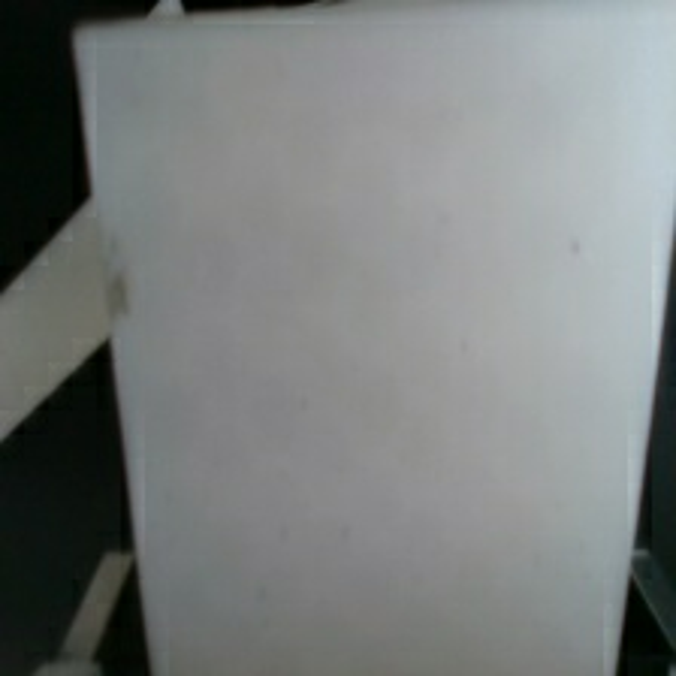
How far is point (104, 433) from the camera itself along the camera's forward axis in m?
0.227

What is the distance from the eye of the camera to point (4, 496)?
0.232m

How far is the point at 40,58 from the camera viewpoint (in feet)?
0.639

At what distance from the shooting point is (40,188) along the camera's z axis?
0.206m

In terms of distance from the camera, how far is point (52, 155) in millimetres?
203

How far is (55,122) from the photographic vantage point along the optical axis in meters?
0.200

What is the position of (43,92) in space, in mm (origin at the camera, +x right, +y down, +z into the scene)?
(-123, -56, 197)

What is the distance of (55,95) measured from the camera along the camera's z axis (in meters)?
0.197

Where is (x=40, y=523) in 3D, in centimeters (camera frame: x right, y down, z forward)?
(-14.8, 5.3, 23.4)

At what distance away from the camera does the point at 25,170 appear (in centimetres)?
20.5

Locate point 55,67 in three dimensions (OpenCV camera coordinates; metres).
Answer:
(-0.117, -0.061, 0.195)

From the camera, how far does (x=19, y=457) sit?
22.7cm
